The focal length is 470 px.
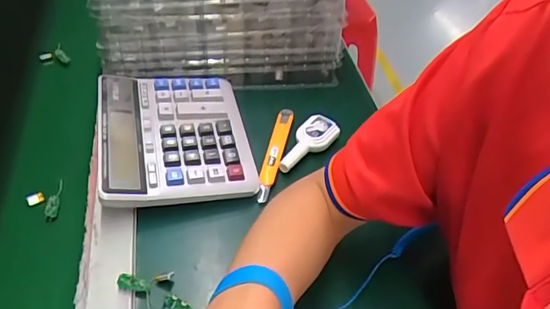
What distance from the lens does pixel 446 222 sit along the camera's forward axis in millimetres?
340

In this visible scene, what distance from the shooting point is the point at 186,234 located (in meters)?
0.46

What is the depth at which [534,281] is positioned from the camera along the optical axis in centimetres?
23.4

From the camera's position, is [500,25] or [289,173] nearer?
[500,25]

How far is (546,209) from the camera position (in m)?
0.24

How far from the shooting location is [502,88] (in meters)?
0.28

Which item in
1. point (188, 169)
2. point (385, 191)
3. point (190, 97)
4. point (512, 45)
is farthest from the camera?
point (190, 97)

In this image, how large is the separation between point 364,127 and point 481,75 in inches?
3.93

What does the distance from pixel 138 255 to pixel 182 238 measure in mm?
44

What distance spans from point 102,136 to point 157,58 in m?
0.13

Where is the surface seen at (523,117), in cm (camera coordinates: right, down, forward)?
(14.2, -2.1, 27.1)

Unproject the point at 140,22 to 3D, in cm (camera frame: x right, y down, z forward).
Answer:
(-15.4, -15.2, 54.3)

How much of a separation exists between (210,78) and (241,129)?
0.317ft

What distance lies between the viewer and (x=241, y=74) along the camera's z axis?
0.59 metres

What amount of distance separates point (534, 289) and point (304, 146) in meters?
0.31

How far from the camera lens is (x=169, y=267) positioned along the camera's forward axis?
433 millimetres

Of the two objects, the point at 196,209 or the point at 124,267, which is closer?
the point at 124,267

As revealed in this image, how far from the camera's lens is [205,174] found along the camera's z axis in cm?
47.2

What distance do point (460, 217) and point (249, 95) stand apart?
35.7 cm

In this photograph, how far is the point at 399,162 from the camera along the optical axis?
333 millimetres

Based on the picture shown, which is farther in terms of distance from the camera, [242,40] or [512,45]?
[242,40]

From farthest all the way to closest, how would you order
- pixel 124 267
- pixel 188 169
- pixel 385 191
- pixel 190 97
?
pixel 190 97 → pixel 188 169 → pixel 124 267 → pixel 385 191

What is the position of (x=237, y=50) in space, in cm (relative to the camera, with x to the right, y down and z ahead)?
(-4.5, -12.7, 57.3)
